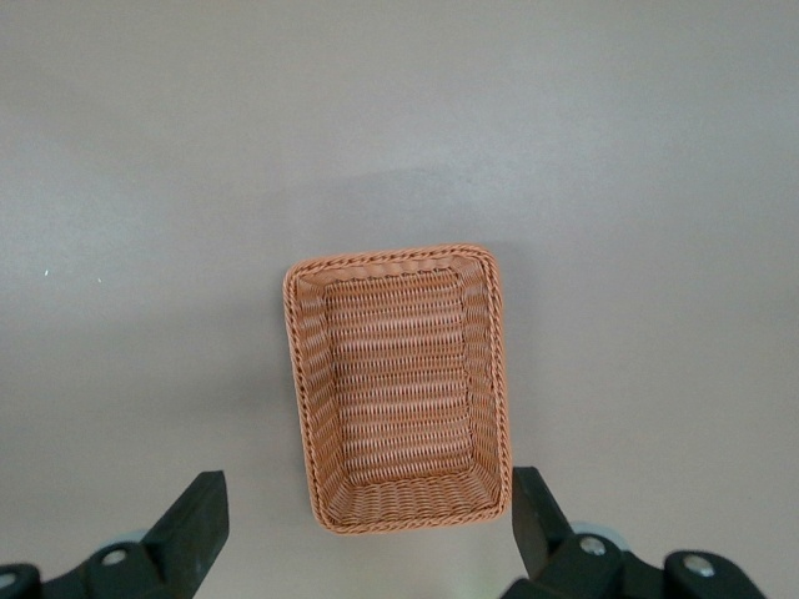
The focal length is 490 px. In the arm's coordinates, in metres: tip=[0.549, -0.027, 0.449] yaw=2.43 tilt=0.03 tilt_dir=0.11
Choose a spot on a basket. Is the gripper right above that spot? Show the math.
Basket: pixel (395, 331)
Where the gripper would land: (398, 300)
Gap right in the image: about -0.005 m
Gap up in the image: about -0.039 m
Image right, in the arm's axes = (cos(yaw), sin(yaw)) = (cos(2.43), sin(2.43)) = (-0.757, 0.653)
Image up, in the arm's axes = (-sin(yaw), cos(yaw)) = (-0.653, -0.757)
Move = gap right * image right + gap up * image up = -0.005 * (-0.757, 0.653) + (-0.039) * (-0.653, -0.757) = (0.029, 0.026) m
New position = tip + move = (0.549, -0.027) + (0.029, 0.026) = (0.578, -0.001) m
Distance to move = sqrt(0.029^2 + 0.026^2) = 0.039 m
Lined up (within 0.02 m)? 0.039 >= 0.02, so no
